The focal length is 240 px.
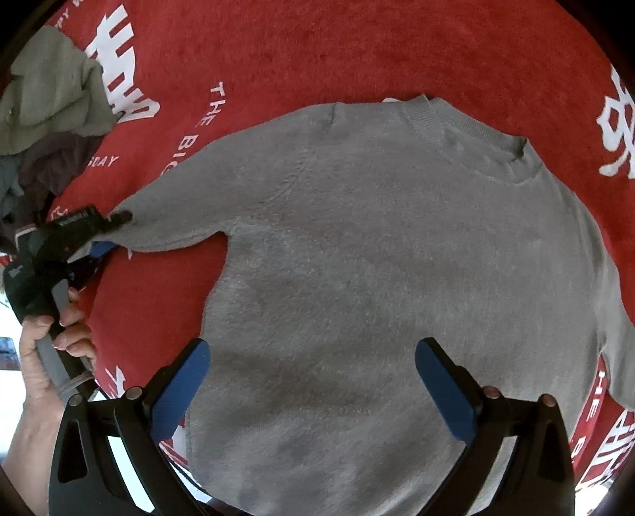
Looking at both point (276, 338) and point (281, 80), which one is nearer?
point (276, 338)

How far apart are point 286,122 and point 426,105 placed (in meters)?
0.15

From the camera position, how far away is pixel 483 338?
5.64 inches

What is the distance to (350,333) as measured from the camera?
159 millimetres

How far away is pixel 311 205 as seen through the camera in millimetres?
189

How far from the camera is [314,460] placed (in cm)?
13.4

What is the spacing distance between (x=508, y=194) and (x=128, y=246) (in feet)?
1.32

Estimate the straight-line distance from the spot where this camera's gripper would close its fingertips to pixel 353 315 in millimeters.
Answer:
43

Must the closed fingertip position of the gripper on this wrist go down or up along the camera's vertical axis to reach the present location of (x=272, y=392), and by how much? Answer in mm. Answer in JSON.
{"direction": "down", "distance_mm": 48}

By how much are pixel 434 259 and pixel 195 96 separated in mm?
412

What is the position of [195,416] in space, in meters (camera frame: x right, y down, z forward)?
(-0.096, 0.121, 0.159)

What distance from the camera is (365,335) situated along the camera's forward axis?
0.516 feet

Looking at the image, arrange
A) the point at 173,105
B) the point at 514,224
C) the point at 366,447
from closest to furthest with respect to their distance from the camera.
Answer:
the point at 366,447 → the point at 514,224 → the point at 173,105

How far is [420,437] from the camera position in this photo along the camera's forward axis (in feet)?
0.43

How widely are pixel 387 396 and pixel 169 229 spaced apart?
235mm

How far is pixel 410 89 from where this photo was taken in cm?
19.2

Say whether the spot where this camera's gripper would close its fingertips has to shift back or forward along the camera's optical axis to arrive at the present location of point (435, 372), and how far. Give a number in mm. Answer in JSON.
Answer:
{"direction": "back", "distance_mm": 46}

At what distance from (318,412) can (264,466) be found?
6.7 cm

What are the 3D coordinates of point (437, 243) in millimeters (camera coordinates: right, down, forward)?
(96, -20, 169)

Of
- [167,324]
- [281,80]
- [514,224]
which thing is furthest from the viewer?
[281,80]

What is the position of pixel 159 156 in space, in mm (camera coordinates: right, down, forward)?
(-227, -170, 284)

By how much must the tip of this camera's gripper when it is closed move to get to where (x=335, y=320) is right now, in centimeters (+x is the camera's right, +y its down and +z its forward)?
(1.5, -0.3, 3.4)

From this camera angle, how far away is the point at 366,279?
0.17 meters

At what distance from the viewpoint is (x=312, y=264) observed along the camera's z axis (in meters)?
0.18

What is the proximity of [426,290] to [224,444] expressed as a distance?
0.20 m

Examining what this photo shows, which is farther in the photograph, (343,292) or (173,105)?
(173,105)

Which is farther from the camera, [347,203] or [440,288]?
[347,203]
